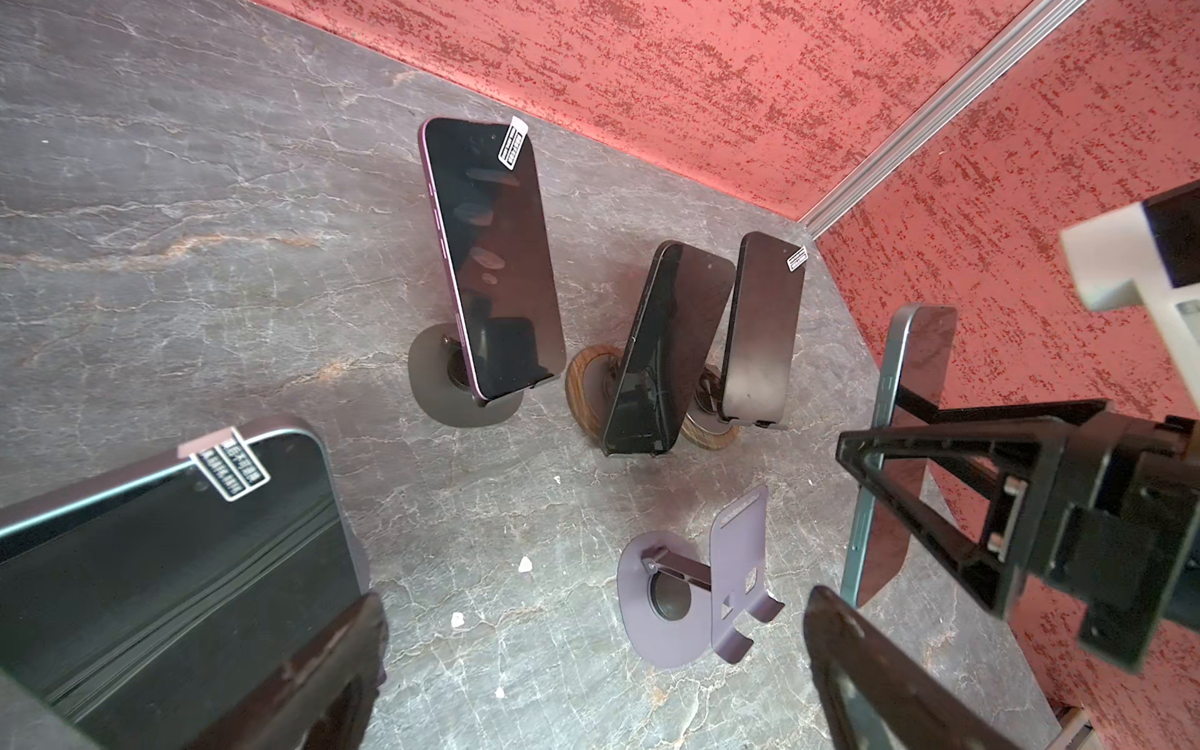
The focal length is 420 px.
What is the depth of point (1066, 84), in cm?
53.7
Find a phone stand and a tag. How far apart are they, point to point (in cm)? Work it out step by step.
Phone stand: pixel (681, 600), depth ≈ 30.5 cm
Tag: pixel (519, 129), depth ≈ 25.2 cm
Gap across the image ≈ 30.9 cm
Depth gap = 30.5 - 25.2 = 5.3 cm
Total distance = √(gap across the image² + depth gap²) = √(30.9² + 5.3²) = 31.4 cm
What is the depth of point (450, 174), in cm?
22.5
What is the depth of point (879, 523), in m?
0.209
